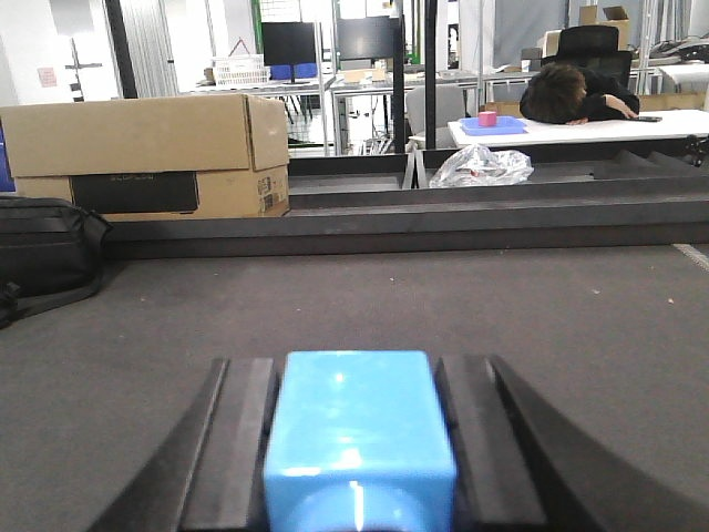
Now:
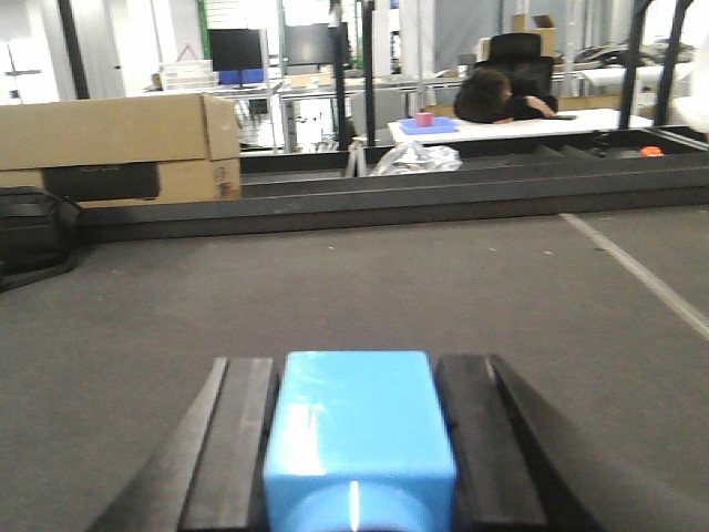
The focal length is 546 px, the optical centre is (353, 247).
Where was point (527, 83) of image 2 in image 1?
[605, 80]
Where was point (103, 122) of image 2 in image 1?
[137, 125]
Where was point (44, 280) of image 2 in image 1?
[65, 306]
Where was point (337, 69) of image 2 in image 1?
[395, 63]
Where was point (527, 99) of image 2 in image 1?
[605, 98]
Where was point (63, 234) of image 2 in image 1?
[89, 252]
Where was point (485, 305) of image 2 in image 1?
[596, 375]
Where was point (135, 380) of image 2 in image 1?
hidden
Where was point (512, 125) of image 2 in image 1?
[589, 127]
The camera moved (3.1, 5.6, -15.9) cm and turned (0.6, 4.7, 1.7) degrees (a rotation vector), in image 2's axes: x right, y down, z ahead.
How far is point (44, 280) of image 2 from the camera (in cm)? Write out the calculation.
In image 1: (65, 306)
Lens distortion: small
With the camera's turn undone = (65, 306) rotated by (-0.6, -4.7, -1.7) degrees = (7, 324)
Shift in y = 324 - 280 = 44 px
Pixels from centre = 324 - 247 = 77 px
Depth = (focal length * move down - pixels from centre * move ahead) / shift = (546 * 5.6 - 77 * (-15.9)) / 44 = (3057.6 - (-1224.3)) / 44 = 4281.9 / 44 = 97.3 cm
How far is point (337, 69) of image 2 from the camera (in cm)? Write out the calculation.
In image 1: (395, 63)
Lens distortion: small
With the camera's turn undone = (395, 63) rotated by (-0.6, -4.7, -1.7) degrees = (345, 69)
Shift in x = 345 - 337 = 8 px, too small to triangulate
Estimated depth ~ 196.5 cm
